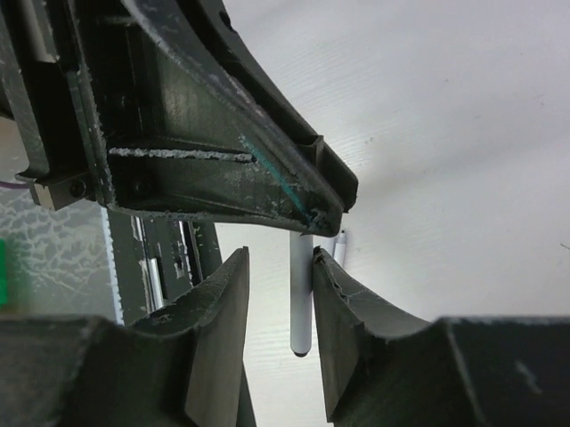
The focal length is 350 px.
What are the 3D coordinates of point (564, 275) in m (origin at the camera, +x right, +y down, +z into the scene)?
(0.213, 0.046, 0.263)

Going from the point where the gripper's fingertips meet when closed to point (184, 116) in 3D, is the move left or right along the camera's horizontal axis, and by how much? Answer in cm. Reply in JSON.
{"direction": "left", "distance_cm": 3.2}

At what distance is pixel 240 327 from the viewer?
0.102 m

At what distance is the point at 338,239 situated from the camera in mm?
330

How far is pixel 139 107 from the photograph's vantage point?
0.394 ft

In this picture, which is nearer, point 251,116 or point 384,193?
point 251,116

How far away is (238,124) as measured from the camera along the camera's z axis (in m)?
0.110

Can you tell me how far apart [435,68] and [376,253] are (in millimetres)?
176

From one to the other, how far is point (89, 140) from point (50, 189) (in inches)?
0.80

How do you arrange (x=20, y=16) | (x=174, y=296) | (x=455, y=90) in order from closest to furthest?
(x=20, y=16) < (x=455, y=90) < (x=174, y=296)

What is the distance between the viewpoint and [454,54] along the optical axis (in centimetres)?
30.6

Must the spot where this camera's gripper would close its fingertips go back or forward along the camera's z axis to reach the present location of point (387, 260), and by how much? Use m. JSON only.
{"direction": "forward", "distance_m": 0.166}

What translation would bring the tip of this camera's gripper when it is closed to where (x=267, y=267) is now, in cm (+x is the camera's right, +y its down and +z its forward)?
(-1.6, 3.8, 21.4)

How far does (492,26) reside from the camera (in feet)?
0.967

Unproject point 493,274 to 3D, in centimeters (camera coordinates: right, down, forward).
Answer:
(17.0, 4.9, 28.1)

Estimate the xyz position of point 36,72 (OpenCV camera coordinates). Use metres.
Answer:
(-0.076, -0.044, 0.105)

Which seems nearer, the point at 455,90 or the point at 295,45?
the point at 455,90

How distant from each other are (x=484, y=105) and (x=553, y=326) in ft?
1.028

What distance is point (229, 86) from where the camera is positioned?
10.6 centimetres

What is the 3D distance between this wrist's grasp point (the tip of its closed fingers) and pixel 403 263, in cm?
19.5

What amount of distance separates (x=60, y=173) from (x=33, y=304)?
0.507 m

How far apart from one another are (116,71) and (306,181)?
0.231 feet

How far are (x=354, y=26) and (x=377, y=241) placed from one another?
0.215 m

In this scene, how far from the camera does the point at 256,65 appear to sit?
12.3 cm

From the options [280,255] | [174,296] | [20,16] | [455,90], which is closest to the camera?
[20,16]

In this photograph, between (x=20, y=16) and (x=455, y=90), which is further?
(x=455, y=90)

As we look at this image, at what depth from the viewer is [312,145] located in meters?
0.122
